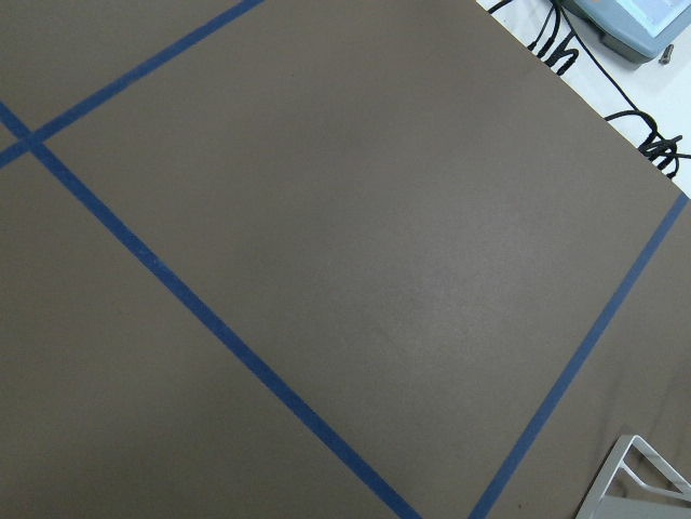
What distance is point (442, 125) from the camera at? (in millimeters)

434 mm.

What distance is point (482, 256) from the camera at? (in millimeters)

402 mm.

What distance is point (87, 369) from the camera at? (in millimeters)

303 mm.

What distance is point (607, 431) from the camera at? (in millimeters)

380 mm.

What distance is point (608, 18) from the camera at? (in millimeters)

656 mm.

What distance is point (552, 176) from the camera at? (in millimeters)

448 mm.

